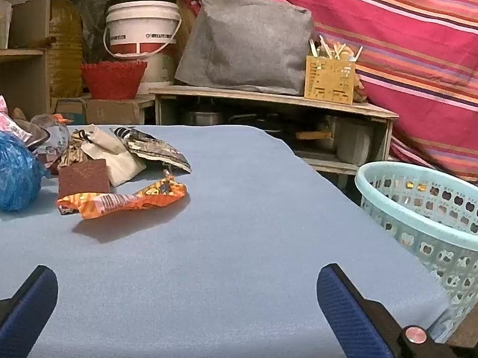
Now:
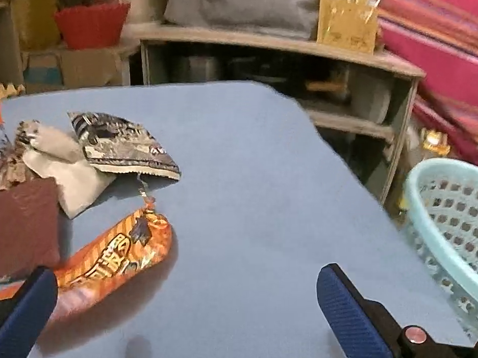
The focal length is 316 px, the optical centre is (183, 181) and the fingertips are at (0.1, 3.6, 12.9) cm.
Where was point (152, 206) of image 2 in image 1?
[173, 179]
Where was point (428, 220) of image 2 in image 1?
[380, 195]
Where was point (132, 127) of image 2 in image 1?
[156, 140]
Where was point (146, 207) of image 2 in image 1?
[169, 178]
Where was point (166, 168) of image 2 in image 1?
[182, 163]
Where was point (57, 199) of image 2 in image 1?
[107, 173]
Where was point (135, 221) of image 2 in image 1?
[162, 183]
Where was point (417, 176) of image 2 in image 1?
[368, 170]
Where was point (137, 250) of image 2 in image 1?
[164, 196]
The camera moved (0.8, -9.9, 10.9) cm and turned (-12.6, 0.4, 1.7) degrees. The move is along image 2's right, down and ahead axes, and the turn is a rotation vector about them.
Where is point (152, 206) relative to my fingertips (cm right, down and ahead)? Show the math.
Same point in image 1: (173, 179)
Lens distortion: small
With the camera's turn undone = (173, 179) rotated by (12.6, -0.4, -1.7) degrees = (169, 109)
Shift in y = 109 - 206 = -97 px
Pixels from centre = 109 - 181 = -72 px
Depth = (focal length * move down - pixels from centre * move ahead) / shift = (316 * (-9.9) - (-72) * 10.9) / (-97) = (-3128.4 - (-784.8)) / (-97) = -2343.6 / (-97) = 24.2 cm
Right of the camera = (x - centre x) * depth / focal length = (152 - 183) * 24.2 / 316 = -2.4 cm
Down from the camera = (y - centre y) * depth / focal length = (206 - 181) * 24.2 / 316 = 1.9 cm
From the fingertips = (right, down, depth) - fingertips = (-2.4, 1.9, 24.2) - (0.1, 3.6, 12.9) = (-2.5, -1.7, 11.3) cm
If I closed now, would that point be between the fingertips? no
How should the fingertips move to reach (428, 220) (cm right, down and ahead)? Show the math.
Same point in image 1: (380, 195)
Lens distortion: too large to triangulate
Estimated depth ≈ 19.1 cm
Right of the camera ≈ 19.1 cm
Down from the camera ≈ 3.0 cm
From the fingertips = (right, down, depth) - fingertips = (19.1, 3.0, 19.1) - (0.1, 3.6, 12.9) = (19.0, -0.6, 6.2) cm
If I closed now, would that point be between the fingertips? no
